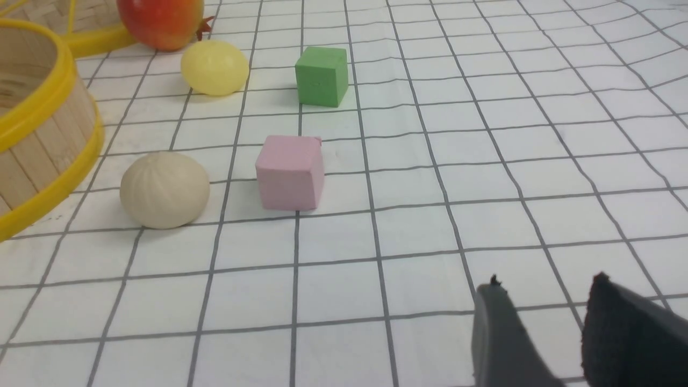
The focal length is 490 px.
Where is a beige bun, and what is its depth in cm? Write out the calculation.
Location: (164, 188)
Edges: (165, 151), (165, 229)
Size in pixels = 229 - 151 = 78 px
True size: about 4.7 cm
Depth = focal length * true size / size in pixels = 490 * 4.7 / 78 = 29.5 cm
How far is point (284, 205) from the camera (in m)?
0.310
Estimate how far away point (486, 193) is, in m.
0.314
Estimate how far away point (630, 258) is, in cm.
27.0
